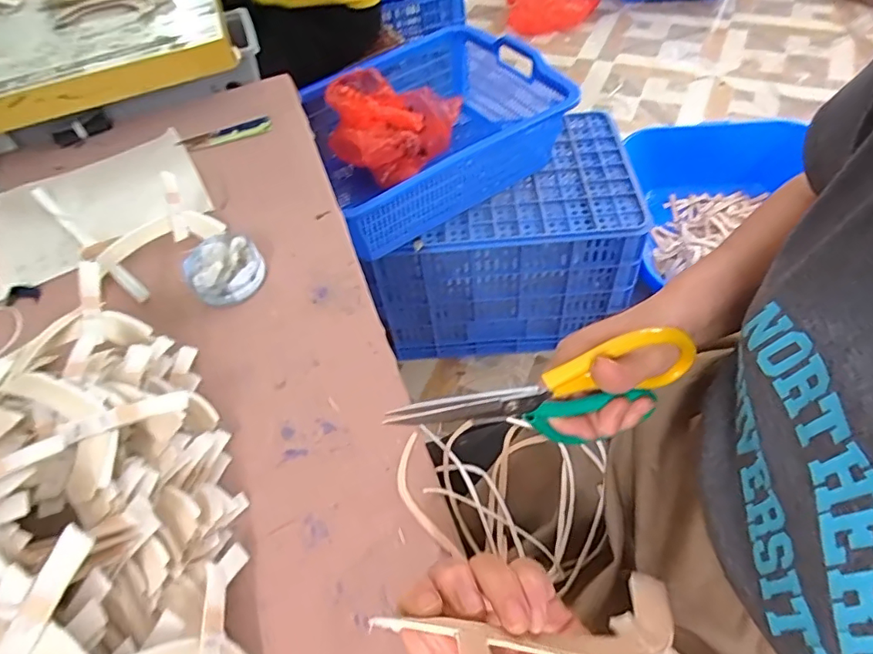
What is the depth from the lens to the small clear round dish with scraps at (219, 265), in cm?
50.0
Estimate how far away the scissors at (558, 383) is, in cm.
31.6
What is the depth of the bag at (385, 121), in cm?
102.6
